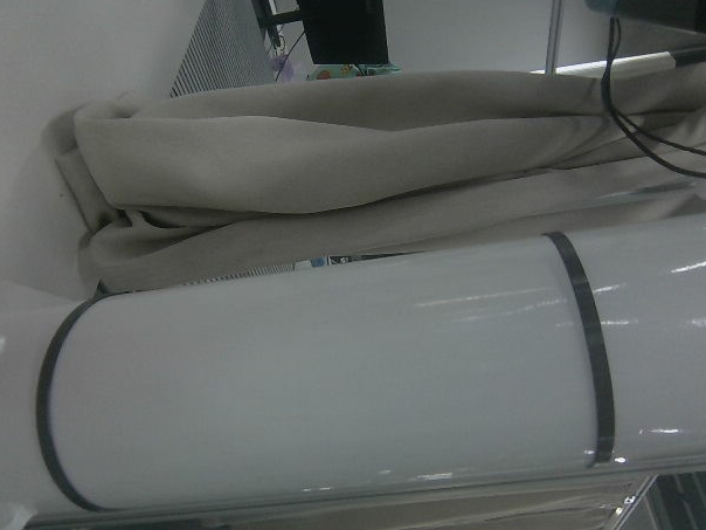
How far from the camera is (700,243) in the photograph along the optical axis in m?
0.26

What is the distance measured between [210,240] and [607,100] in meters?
0.51

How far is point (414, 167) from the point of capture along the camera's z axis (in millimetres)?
614

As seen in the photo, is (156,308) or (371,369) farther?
(156,308)

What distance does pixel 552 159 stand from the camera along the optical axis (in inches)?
25.67

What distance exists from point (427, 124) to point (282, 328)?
46.3 centimetres

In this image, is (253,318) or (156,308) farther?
(156,308)

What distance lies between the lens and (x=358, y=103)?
2.162 ft

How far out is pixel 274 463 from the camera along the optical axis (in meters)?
0.26

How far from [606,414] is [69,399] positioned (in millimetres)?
252

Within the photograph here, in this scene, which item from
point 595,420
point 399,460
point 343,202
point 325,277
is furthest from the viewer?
point 343,202

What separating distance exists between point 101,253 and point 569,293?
54.2 centimetres

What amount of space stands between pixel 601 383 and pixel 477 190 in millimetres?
431

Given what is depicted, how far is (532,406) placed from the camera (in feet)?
0.79

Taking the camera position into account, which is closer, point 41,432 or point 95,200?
point 41,432

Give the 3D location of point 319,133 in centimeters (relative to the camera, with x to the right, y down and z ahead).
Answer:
(-3.8, -15.1, 62.0)

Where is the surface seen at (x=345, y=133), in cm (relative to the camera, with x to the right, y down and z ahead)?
(-0.9, -15.2, 62.3)

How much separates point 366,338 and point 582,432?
107 mm

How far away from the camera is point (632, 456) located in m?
0.25

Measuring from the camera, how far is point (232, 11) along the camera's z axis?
138.0 centimetres

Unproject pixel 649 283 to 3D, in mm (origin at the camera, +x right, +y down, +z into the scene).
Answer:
(135, 8, 243)

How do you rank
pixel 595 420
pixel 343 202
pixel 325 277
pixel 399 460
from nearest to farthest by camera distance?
pixel 595 420, pixel 399 460, pixel 325 277, pixel 343 202

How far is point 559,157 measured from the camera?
2.138 feet
